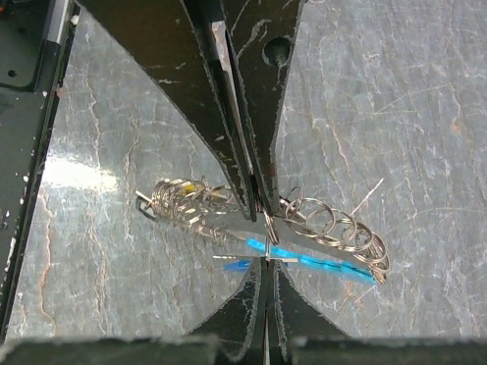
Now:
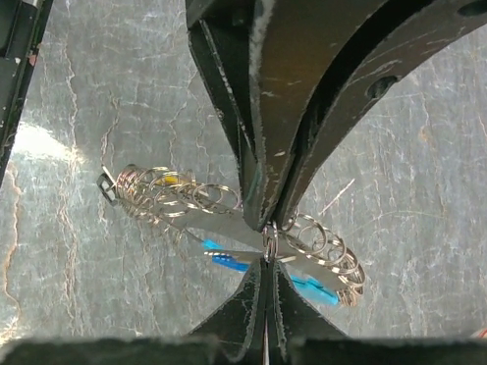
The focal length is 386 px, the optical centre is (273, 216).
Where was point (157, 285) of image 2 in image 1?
[185, 297]
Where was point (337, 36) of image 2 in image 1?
moved
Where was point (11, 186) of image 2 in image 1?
[43, 210]
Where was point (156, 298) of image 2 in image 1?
[185, 311]
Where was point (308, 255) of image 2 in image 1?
moved
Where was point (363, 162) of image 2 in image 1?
[392, 160]
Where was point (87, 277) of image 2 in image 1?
[117, 292]
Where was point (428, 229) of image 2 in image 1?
[471, 225]
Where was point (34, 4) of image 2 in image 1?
[58, 41]
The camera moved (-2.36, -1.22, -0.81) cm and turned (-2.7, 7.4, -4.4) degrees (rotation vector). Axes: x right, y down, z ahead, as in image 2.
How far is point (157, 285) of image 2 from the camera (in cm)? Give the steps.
Match in image 1: (185, 297)
Lens distortion: small
Without the rotation = (185, 297) rotated by (2.7, -7.4, 4.4) degrees = (126, 272)
Disparity in x = 126 - 157 = -31 px
Pixels from centre = 126 - 273 = -147 px
Depth = (focal length * move right - pixels from centre * move ahead) / disparity = (386 * (-2.36) - (-147) * (-0.81)) / (-31) = (-910.96 - 119.07) / (-31) = -1030.03 / (-31) = 33.2 cm
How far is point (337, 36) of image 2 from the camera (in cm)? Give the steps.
Match in image 1: it moved, so can't triangulate
Depth ≈ 7.4 cm
